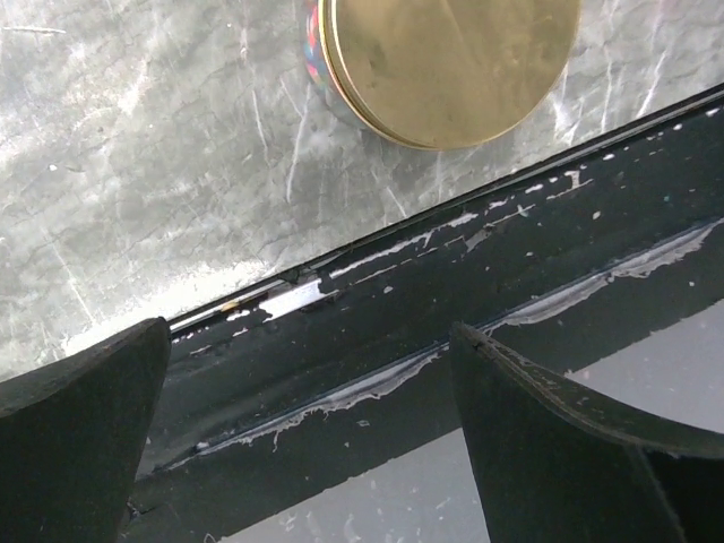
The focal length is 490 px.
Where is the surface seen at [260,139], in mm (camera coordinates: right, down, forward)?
(-44, -57, 210)

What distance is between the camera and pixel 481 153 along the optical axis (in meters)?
0.24

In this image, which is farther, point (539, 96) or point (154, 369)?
point (539, 96)

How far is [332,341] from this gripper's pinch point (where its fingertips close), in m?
0.10

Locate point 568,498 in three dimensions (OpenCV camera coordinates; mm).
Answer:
(32, 36, 79)

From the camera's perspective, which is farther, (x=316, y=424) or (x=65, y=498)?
(x=316, y=424)

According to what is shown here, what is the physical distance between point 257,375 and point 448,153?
0.14 metres

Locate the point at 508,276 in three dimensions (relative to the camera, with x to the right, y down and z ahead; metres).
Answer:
(0.077, 0.003, 0.264)

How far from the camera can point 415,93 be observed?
15.6 cm

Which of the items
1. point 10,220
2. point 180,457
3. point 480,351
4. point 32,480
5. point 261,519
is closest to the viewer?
point 32,480

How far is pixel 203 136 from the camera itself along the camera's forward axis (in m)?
0.20

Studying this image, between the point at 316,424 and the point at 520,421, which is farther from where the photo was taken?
the point at 316,424

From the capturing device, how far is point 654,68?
0.819ft

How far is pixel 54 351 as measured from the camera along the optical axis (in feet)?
0.70

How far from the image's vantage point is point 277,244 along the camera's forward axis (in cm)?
22.6

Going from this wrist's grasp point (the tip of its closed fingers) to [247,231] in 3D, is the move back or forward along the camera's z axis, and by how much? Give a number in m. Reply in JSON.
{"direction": "forward", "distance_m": 0.073}

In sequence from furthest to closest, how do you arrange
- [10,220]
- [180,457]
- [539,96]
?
[180,457] > [10,220] > [539,96]

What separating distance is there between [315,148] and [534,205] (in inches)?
4.57

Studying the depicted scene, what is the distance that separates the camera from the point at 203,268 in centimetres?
22.0

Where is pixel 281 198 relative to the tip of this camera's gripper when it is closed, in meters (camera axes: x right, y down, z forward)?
(-0.020, -0.051, 0.072)

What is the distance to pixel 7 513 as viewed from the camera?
0.234ft

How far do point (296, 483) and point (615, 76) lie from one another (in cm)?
26.4

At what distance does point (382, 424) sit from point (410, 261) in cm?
9.1

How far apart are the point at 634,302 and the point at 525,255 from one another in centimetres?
7.6

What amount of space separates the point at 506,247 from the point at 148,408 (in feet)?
0.63

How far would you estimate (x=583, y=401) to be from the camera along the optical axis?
90mm

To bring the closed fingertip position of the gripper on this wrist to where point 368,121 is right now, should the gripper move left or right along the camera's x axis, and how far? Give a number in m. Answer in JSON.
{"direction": "right", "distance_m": 0.019}
